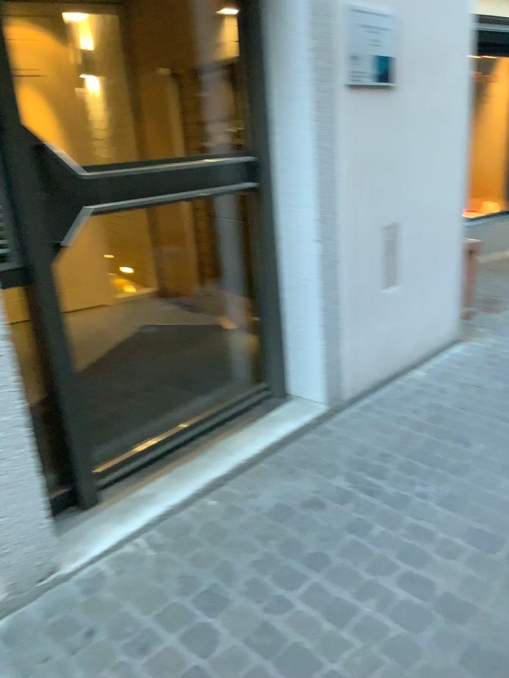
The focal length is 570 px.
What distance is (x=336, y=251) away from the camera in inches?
97.5

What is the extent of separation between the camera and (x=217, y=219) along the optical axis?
383cm

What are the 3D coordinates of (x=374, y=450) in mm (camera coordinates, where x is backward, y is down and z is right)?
(-2350, 494, 501)

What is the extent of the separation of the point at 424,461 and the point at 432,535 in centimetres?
45

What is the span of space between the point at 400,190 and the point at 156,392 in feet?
5.29

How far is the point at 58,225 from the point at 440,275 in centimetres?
228

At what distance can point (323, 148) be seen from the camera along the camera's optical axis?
7.55 feet

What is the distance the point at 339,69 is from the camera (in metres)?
2.28

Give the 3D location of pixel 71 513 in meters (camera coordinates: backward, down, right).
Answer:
(-1.91, 0.62, -0.61)

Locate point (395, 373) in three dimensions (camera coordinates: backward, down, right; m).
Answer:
(-3.07, 0.23, 0.77)

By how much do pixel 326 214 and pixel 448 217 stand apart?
1.17m

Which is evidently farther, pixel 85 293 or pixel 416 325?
pixel 85 293

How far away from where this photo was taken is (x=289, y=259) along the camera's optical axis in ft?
8.11

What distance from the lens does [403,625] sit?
1.50 m

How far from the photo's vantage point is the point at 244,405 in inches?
102

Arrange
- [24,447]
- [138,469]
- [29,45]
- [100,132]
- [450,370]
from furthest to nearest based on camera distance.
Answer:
[100,132]
[29,45]
[450,370]
[138,469]
[24,447]

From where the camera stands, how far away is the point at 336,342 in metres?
2.60

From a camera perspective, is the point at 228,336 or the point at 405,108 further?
the point at 228,336

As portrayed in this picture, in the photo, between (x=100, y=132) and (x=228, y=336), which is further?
(x=100, y=132)

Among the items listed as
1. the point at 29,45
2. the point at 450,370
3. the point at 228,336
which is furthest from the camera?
the point at 29,45

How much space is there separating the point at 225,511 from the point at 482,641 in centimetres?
89

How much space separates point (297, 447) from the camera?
7.89 ft

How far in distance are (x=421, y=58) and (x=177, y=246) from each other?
224 cm
